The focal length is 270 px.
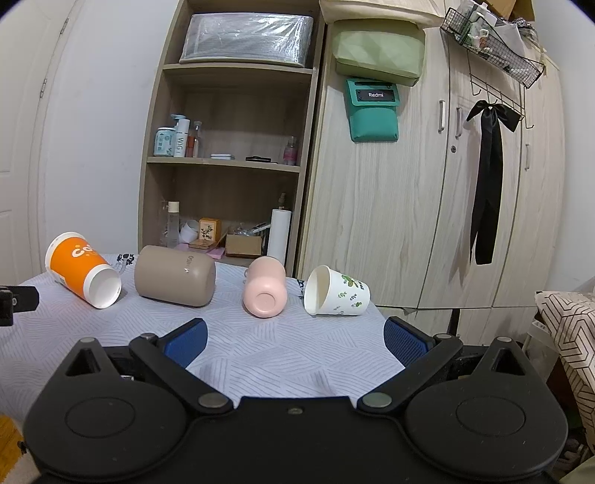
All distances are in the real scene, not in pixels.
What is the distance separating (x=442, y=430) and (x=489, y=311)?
3.717 ft

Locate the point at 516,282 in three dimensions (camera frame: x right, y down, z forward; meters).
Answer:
(0.918, 0.102, 0.861)

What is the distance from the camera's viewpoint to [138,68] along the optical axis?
937mm

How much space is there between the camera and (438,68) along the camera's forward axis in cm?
62.3

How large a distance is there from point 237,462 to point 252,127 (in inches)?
42.90

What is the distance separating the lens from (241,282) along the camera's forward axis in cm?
47.8

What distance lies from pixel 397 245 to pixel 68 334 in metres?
0.783

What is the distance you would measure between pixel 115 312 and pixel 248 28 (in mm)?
821

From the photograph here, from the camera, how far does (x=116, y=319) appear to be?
294 mm

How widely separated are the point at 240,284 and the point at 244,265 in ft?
1.326

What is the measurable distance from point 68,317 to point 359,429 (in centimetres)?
37.9

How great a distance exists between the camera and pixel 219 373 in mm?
243

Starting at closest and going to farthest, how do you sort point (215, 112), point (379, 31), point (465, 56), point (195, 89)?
point (379, 31)
point (465, 56)
point (195, 89)
point (215, 112)

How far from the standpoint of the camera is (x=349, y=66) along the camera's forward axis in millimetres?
564

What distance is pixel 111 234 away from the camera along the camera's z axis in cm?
111.5

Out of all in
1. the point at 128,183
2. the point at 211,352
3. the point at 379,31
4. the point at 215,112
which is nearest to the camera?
the point at 211,352

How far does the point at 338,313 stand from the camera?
15.63 inches

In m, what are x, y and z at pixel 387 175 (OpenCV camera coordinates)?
(0.259, -0.226, 0.707)

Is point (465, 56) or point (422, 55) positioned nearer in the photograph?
point (422, 55)

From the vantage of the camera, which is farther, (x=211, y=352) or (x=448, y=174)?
(x=448, y=174)

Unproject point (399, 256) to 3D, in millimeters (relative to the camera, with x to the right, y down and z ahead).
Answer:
(310, -3, 772)

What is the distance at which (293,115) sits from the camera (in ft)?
3.178

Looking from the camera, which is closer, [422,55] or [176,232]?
[422,55]
